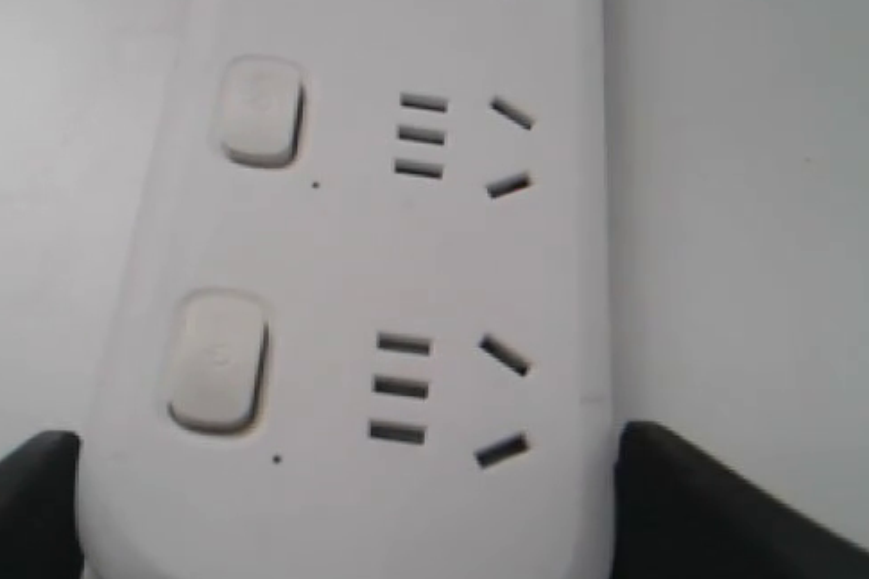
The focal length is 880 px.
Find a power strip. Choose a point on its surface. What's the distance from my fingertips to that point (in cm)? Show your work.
Where the fingertips would meet: at (351, 526), depth ≈ 12.0 cm
Power strip: at (348, 458), depth ≈ 11.2 cm
Ahead = object depth - fingertip depth = 11.2 - 12.0 = -0.8 cm
Right of the fingertips ≈ 0.0 cm
Down from the fingertips ≈ -1.1 cm
Straight-line distance = √(ahead² + right² + down²) = √((-0.8)² + 0.0² + (-1.1)²) = 1.4 cm
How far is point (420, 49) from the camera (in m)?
0.145
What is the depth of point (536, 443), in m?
0.116
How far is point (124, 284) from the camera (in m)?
0.122
